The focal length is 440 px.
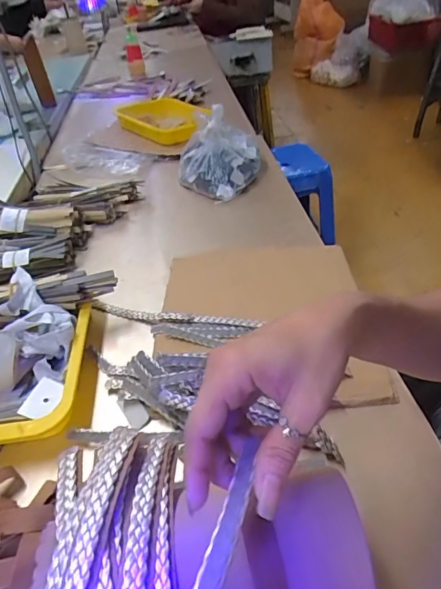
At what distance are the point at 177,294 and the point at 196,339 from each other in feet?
0.408

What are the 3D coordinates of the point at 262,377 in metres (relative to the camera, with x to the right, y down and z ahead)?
(0.023, 0.045, 0.237)

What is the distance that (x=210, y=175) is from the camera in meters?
0.820

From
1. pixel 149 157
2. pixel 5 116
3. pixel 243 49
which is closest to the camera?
pixel 149 157

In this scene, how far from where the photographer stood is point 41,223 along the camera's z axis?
28.51 inches

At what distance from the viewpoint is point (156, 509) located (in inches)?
10.90

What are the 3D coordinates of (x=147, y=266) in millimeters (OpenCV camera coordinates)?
(-115, -44, 692)

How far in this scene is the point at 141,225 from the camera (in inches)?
31.26

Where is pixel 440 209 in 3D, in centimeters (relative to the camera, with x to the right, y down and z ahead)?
(107.3, -41.5, 213.9)

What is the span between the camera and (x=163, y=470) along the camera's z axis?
30.5cm

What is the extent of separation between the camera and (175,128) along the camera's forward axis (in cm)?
103.7

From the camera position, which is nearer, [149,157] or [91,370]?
[91,370]

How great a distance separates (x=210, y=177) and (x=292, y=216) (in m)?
0.193

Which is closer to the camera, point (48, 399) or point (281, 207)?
point (48, 399)

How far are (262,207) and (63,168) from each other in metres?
0.502

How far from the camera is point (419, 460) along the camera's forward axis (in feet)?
1.352

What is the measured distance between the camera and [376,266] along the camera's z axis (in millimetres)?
2018

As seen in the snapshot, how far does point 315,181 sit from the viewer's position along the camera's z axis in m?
1.470

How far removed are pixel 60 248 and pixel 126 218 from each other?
0.537 feet

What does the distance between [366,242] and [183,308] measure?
1.612m

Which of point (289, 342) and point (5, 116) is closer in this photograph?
point (289, 342)

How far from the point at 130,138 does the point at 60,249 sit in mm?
476

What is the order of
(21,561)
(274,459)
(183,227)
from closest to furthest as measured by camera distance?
(274,459)
(21,561)
(183,227)
